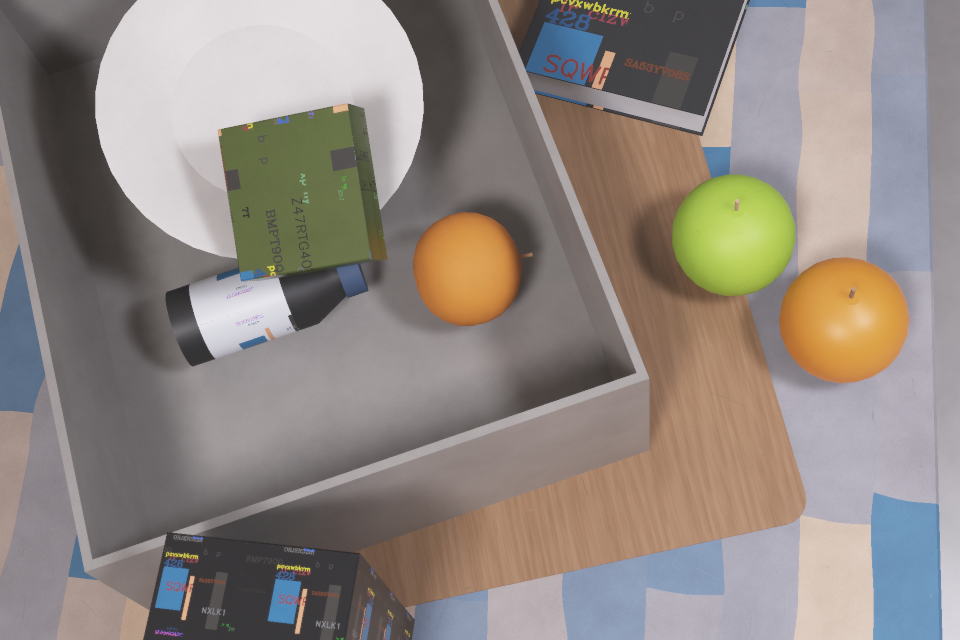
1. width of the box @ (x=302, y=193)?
81 millimetres.
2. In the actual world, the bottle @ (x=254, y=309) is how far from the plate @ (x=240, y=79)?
137 millimetres.
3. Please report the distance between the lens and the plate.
819 millimetres.
